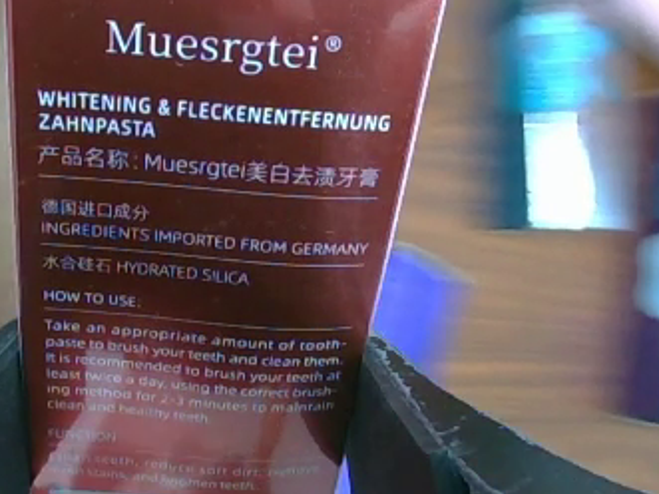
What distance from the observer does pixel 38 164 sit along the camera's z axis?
10.3cm

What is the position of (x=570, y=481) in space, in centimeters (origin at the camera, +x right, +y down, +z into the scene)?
(2.3, 2.3, 8.0)

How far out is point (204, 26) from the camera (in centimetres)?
9.5

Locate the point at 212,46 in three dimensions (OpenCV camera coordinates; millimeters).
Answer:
(-15, -25, 97)

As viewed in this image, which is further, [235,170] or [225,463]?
[225,463]

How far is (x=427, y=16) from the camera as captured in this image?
102mm

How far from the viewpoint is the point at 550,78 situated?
381 millimetres

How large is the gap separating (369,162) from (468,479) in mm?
46

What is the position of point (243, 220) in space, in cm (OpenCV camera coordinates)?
(-1.2, -0.4, 11.0)

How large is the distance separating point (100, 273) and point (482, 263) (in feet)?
1.042

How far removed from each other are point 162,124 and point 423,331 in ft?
0.773

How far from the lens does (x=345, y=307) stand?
0.395 feet

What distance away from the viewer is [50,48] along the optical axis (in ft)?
0.309

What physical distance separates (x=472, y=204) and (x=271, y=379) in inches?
11.66

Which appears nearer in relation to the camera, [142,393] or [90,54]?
[90,54]

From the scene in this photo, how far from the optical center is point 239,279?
115 mm

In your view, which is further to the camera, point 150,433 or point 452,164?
point 452,164

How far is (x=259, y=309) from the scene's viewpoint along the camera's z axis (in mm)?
118

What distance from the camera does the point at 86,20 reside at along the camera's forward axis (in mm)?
93

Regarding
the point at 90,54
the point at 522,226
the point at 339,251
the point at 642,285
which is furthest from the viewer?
the point at 642,285

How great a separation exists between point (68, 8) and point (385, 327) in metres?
0.235

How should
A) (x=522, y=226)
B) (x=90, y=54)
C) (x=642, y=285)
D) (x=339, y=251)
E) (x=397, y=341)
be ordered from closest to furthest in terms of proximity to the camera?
(x=90, y=54) < (x=339, y=251) < (x=397, y=341) < (x=522, y=226) < (x=642, y=285)
